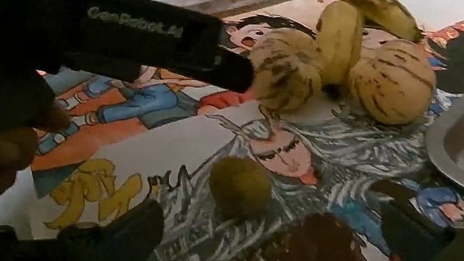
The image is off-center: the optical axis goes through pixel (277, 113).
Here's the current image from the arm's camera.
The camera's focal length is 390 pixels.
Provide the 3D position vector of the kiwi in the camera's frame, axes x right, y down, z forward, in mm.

-14, 34, 172

